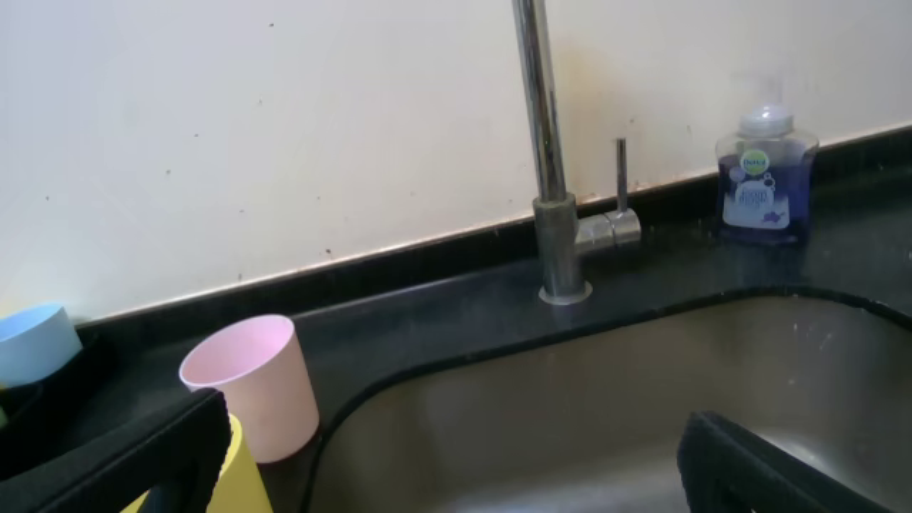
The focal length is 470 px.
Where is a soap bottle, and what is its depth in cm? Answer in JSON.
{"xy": [764, 156], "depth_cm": 38.8}
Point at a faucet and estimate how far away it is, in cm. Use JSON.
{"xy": [572, 237], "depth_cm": 37.5}
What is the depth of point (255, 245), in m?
0.470
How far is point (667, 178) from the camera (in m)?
0.475
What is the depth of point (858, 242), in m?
0.381
